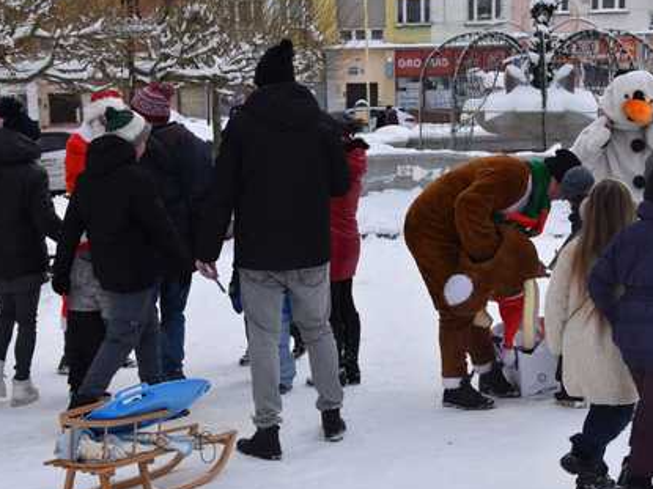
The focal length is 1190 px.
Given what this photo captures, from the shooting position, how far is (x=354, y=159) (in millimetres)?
6802

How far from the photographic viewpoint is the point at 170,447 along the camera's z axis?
5064mm

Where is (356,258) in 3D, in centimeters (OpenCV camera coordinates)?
(17, 8, 679)

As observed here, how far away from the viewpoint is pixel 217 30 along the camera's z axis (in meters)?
22.8

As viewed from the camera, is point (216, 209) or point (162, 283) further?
point (162, 283)

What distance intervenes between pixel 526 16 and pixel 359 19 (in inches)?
283

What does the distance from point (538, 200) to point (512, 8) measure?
46326 millimetres

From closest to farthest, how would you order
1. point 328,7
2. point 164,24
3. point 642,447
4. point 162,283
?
point 642,447
point 162,283
point 164,24
point 328,7

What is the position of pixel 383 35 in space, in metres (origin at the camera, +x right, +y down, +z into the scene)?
(2.47, -9.13, 52.00)

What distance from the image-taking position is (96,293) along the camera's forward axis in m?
6.21

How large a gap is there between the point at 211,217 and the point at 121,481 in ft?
4.10

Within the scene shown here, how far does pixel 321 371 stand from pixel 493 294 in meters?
1.11

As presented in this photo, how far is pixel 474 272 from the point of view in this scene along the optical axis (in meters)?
6.12

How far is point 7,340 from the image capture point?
6.81 meters

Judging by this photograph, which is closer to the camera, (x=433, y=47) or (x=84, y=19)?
(x=84, y=19)

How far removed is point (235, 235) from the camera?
18.3 ft

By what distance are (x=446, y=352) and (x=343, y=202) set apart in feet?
3.49

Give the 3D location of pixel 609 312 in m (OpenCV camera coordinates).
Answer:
(1.08, 0.26, 4.49)

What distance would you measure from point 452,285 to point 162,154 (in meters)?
1.79

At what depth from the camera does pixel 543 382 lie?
644cm

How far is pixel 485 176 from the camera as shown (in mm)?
5993

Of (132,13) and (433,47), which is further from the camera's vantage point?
(433,47)

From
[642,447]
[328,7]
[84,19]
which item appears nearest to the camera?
[642,447]
